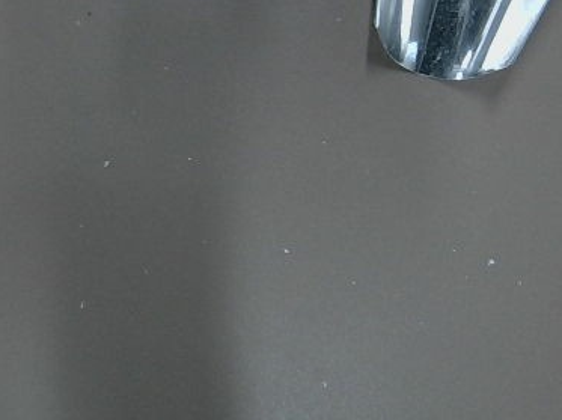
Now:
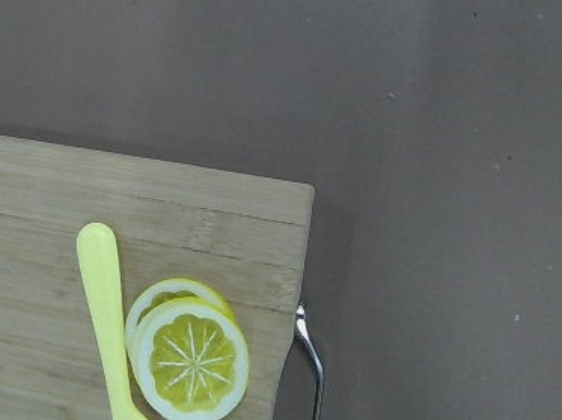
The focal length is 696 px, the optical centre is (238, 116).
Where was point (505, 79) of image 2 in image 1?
out of view
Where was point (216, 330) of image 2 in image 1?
out of view
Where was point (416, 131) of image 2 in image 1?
out of view
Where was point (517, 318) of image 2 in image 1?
[107, 165]
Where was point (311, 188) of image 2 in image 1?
out of view
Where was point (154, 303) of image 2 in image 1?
out of view
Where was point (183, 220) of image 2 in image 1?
out of view
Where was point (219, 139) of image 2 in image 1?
out of view
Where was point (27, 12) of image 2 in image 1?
out of view
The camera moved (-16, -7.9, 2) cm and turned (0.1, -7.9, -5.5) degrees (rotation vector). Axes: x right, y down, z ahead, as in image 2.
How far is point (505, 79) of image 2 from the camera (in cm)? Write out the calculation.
In image 1: out of view, so can't triangulate
Depth by eye ≈ 35.6 cm
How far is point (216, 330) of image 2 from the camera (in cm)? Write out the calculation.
In image 1: out of view, so can't triangulate
Depth by eye ≈ 34.2 cm
